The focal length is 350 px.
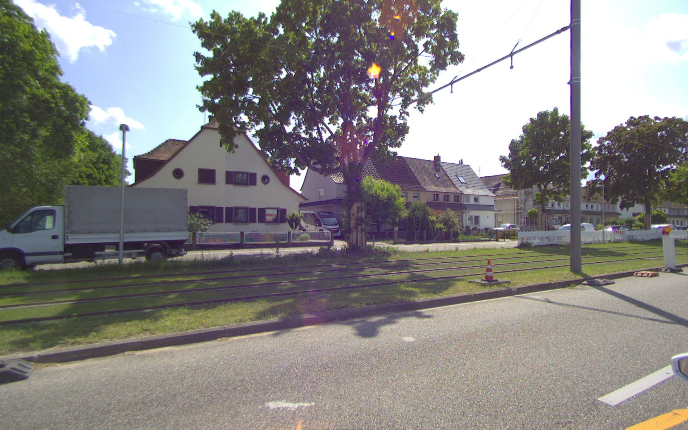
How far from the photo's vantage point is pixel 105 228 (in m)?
12.3

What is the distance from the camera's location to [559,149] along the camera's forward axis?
23.9 meters

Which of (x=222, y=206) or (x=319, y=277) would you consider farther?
(x=222, y=206)

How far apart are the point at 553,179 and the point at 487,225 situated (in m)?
17.0

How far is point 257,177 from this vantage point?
29.1 metres

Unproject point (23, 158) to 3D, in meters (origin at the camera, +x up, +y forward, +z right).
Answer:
(2.68, 16.56, -15.16)

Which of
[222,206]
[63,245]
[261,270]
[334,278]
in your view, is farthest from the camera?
[222,206]

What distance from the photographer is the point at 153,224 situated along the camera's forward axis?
12984mm

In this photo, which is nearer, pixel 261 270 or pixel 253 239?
pixel 261 270

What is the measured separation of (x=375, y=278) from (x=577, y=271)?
6.12m

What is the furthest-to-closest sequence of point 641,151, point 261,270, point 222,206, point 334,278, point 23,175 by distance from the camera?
point 641,151
point 222,206
point 23,175
point 261,270
point 334,278

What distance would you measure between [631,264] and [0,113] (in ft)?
69.4

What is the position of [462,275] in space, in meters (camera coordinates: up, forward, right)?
(-1.57, 9.97, 3.28)

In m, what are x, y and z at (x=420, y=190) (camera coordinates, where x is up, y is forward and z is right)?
(3.30, 43.80, 9.19)

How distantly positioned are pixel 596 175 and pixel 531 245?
873 inches

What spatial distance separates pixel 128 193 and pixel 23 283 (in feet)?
15.2

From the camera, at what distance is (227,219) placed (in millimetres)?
27825

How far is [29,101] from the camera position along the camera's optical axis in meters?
10.9

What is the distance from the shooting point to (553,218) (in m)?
59.0

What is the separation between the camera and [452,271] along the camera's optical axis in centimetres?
1111

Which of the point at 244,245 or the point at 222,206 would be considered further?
the point at 222,206

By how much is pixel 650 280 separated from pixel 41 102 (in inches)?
740

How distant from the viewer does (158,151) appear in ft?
90.4
